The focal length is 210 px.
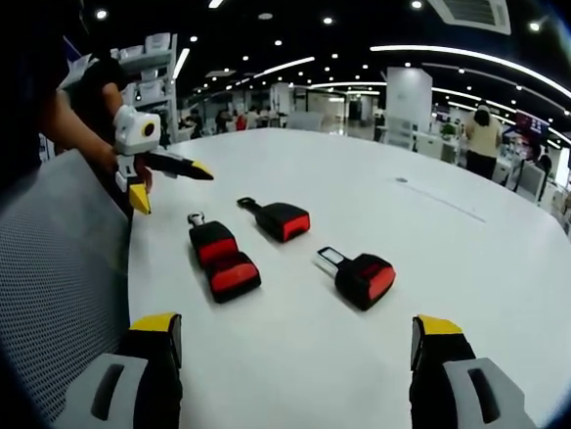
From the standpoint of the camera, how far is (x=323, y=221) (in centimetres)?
32.3

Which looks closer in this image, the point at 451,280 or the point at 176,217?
the point at 451,280

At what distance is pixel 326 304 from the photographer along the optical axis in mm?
186

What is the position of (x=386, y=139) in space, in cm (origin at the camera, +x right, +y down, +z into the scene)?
(163.1, -122.1, 292.6)

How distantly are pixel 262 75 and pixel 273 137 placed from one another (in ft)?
19.782

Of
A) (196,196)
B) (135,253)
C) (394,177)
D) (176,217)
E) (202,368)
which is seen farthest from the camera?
(394,177)

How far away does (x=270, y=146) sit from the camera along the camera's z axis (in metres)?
0.919

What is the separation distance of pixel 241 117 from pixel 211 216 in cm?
578.4

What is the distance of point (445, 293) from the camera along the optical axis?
0.174 m

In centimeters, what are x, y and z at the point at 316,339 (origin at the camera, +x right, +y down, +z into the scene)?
(2.6, 10.6, 15.3)

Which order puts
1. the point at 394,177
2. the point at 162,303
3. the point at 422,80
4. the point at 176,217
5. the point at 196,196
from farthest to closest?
the point at 422,80
the point at 394,177
the point at 196,196
the point at 176,217
the point at 162,303

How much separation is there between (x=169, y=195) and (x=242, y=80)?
22.127 feet

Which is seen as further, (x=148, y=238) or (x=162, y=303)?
(x=148, y=238)

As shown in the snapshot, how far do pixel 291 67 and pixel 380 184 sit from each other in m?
6.663

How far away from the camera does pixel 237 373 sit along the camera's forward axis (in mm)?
124

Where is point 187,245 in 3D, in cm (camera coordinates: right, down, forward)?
(-14.1, 4.4, 27.3)

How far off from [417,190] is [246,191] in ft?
1.349

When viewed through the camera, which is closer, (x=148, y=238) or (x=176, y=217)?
(x=148, y=238)

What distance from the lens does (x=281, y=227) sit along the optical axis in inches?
10.36

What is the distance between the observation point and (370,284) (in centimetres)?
16.8

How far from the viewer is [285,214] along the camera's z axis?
28.2 centimetres

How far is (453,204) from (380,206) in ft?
0.720

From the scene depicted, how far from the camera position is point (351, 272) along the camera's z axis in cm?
18.5
